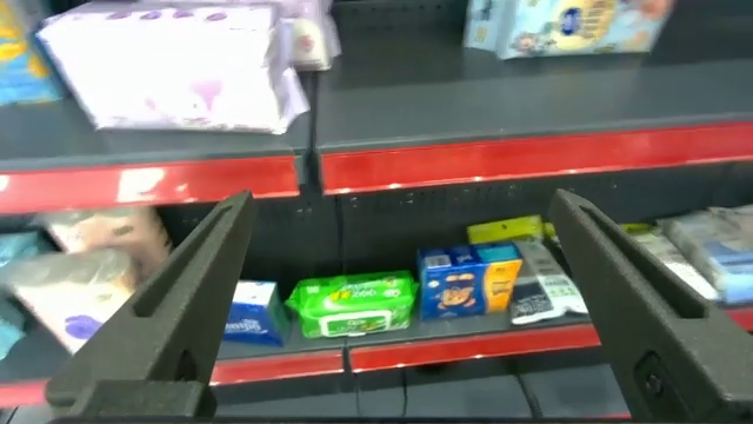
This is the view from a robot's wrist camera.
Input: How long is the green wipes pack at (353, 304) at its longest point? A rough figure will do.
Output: It's 20 centimeters long.
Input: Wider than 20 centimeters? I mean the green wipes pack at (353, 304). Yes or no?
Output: No.
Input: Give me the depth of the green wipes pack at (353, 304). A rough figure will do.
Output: I'd estimate 62 centimeters.
